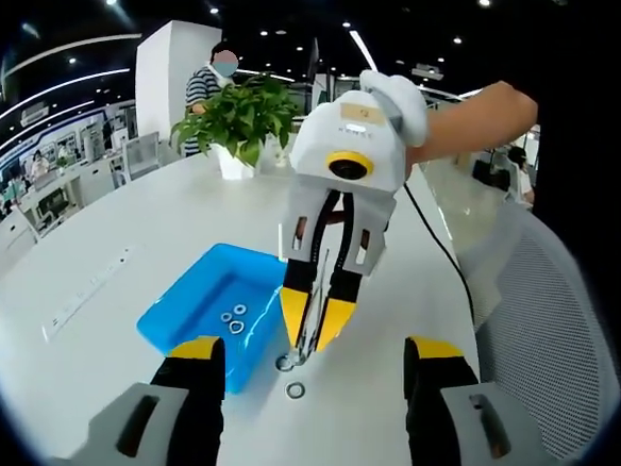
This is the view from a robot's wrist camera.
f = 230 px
how much further back is the spot at (487, 166) compared to the blue container at pixel (186, 306)
Measure in cm. A rough figure will do.
Around 344 cm, I think.
Looking at this photo, what's the depth of the spot at (472, 179), in cm? A rough figure will do.
Depth: 400 cm.
Who is nearer to the camera, the spot at (286, 218) or the spot at (239, 189)?
That's the spot at (286, 218).
the depth at the spot at (412, 280), in cm? A rough figure will do.
31 cm.
